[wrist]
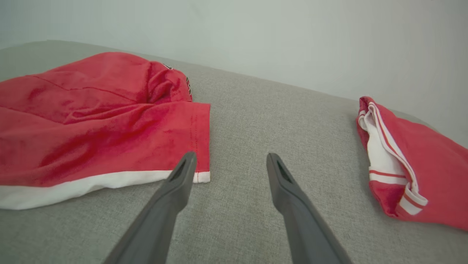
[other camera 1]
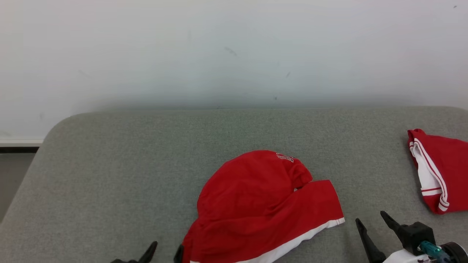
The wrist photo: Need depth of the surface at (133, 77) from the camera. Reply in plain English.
The camera is separated from the surface at (133, 77) by 20.5 cm.
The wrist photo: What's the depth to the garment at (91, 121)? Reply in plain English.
The range from the camera to the garment at (91, 121) is 16.6 cm.
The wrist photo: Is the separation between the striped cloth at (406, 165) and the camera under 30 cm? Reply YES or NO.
YES
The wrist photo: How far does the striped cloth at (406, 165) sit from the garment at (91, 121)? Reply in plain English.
The distance of the garment at (91, 121) from the striped cloth at (406, 165) is about 32.0 cm.
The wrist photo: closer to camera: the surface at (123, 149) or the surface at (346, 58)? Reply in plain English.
Of the surface at (123, 149) and the surface at (346, 58), the camera is closer to the surface at (123, 149).
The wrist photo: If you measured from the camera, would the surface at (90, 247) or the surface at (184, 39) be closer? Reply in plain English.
Depth-wise, of the surface at (90, 247) and the surface at (184, 39), the nearer is the surface at (90, 247).
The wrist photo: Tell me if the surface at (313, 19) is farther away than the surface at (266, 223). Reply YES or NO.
YES
